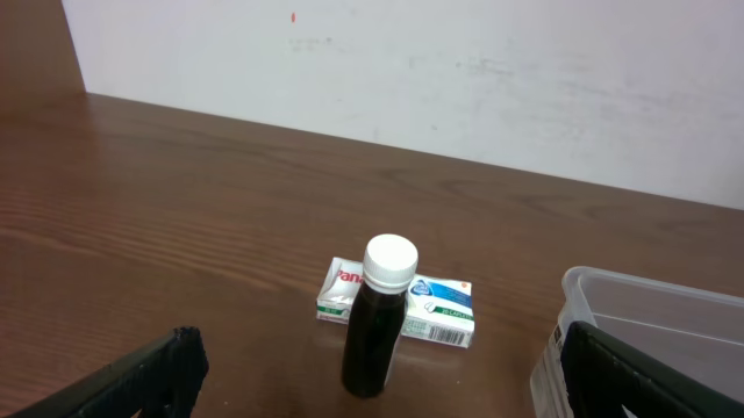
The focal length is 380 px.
<question>How far forward must the end effector still travel before its fingertips draw level with the white cap at (391, 260)? Report lengths in centimeters. Reply in plain English.</question>
<answer>Something like 10.2 centimetres.</answer>
<question>L/R offset to the flat white-and-green cardboard carton at (436, 314) from the tips? Report lengths in centimeters. Reply in plain English.</question>
<answer>Around 4.8 centimetres right.</answer>
<question>How far does the hand have to reach forward to get level with the flat white-and-green cardboard carton at (436, 314)? Report lengths in centimeters. Reply in plain English.</question>
<answer>14.9 centimetres in the pointing direction.</answer>
<question>Find the left/right offset of the white cap at (391, 260) relative to the tips of the gripper. Report lengths in centimeters. Reply in plain English.</question>
<answer>1.0 centimetres right, approximately.</answer>
